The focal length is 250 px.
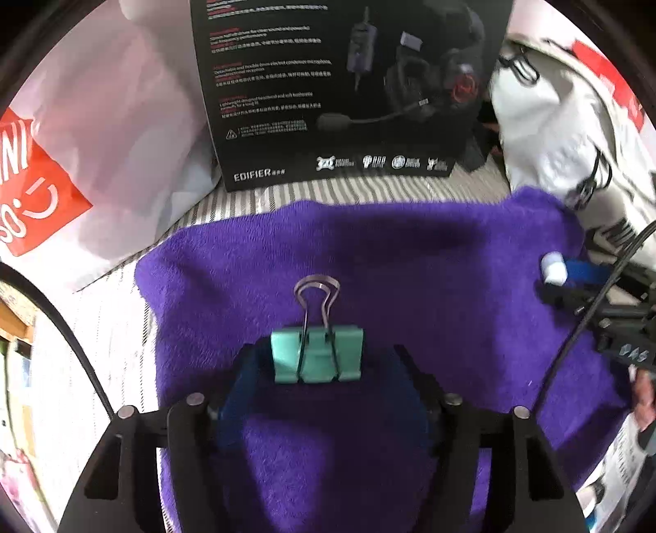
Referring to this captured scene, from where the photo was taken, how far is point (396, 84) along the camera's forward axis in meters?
0.123

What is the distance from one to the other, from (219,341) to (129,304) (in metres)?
0.088

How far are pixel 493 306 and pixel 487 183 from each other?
0.547ft

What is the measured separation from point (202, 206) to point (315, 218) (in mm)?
109

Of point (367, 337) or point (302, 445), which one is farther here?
point (367, 337)

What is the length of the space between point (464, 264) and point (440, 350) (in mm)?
64

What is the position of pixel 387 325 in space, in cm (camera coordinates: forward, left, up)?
(13.2, -3.4, -2.2)

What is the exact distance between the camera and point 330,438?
10.4 centimetres

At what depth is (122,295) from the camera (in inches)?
5.41

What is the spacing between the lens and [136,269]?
0.374ft

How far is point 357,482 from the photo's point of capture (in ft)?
0.304

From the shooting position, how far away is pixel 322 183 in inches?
7.57

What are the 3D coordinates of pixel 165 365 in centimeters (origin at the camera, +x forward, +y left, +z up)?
(8.8, 6.8, -3.4)

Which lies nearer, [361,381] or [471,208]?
[361,381]

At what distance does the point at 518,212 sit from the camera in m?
0.145

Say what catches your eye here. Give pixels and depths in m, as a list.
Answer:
- teal binder clip (317, 355): 0.110 m
- black headset box (340, 90): 0.125 m
- striped cloth (349, 189): 0.191 m
- purple towel (410, 267): 0.147 m

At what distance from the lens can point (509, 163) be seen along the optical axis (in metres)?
0.201

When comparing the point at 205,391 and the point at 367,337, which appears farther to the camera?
the point at 367,337
